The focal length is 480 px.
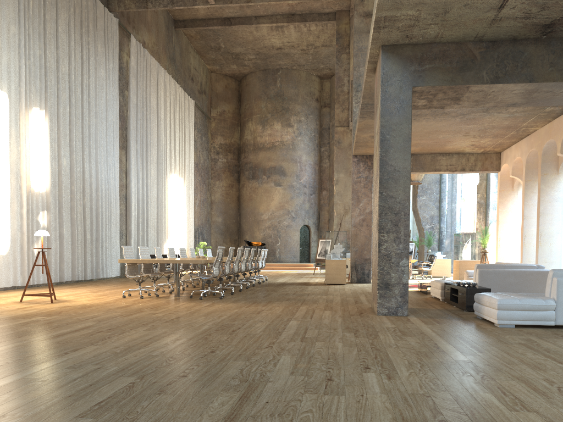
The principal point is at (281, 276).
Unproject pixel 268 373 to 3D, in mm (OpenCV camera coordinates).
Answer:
(-96, 723, 3595)

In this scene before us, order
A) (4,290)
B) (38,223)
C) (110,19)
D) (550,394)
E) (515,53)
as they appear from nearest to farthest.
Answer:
(550,394) < (515,53) < (4,290) < (38,223) < (110,19)

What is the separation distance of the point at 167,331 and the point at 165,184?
16.3 meters

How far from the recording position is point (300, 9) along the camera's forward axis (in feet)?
69.2

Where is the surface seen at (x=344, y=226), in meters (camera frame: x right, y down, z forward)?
(2.80, -2.23, 21.50)

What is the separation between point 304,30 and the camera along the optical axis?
23123 mm

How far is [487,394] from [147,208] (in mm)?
17388

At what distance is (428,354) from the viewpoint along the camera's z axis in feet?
14.2

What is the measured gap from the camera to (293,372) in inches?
143

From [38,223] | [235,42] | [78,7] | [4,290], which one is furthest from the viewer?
[235,42]

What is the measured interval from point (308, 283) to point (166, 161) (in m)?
10.2

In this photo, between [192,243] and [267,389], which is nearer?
[267,389]

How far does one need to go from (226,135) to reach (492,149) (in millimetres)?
18885

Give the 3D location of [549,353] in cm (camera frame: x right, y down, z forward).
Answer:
(245, 70, 441)

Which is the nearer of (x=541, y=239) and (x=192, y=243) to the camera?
(x=541, y=239)

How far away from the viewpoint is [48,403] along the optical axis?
2845mm

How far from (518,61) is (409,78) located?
147 cm

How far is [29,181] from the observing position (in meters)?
11.6

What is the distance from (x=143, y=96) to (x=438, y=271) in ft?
43.1

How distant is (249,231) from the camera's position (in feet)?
95.4

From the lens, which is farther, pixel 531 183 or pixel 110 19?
pixel 110 19

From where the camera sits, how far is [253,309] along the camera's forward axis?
25.1 ft

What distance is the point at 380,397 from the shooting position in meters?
3.01
